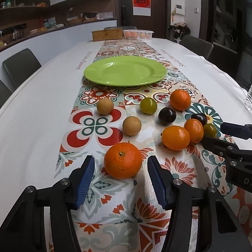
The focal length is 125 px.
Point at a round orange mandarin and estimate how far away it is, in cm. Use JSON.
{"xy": [123, 161], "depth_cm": 11.7}
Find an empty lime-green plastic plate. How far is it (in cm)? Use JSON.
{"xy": [125, 70], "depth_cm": 32.0}
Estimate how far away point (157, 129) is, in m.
0.18
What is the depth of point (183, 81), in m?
0.29
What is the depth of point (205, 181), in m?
0.12
